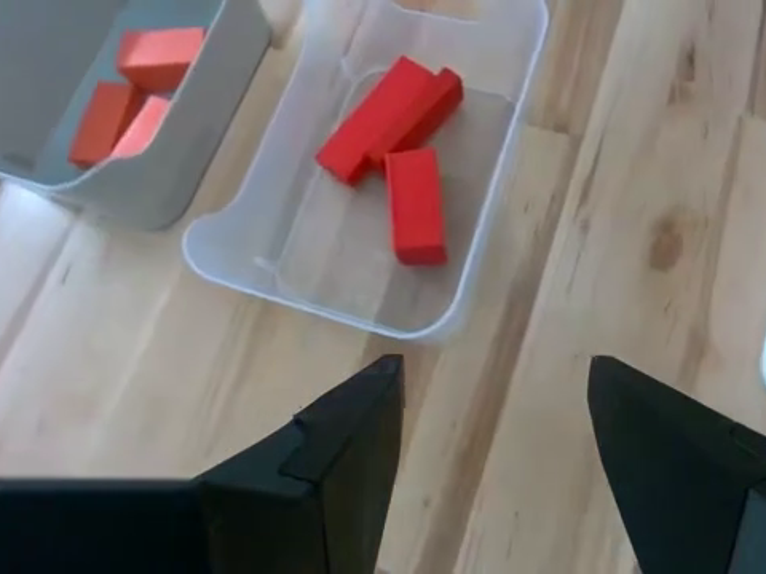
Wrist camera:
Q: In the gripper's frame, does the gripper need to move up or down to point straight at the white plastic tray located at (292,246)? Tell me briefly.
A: Go down.
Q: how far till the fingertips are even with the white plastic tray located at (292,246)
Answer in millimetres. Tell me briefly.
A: Something like 225 millimeters.
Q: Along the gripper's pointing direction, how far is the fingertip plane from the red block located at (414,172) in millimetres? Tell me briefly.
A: About 210 millimeters, forward only.
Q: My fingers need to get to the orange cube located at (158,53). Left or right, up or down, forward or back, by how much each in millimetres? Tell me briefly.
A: Roughly 211 millimeters left, 89 millimeters up and 278 millimeters forward.
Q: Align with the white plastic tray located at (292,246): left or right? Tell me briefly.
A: Left, judging by the image.
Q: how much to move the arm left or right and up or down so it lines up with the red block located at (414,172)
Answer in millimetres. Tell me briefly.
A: You'd go 37 millimeters left and 18 millimeters up.
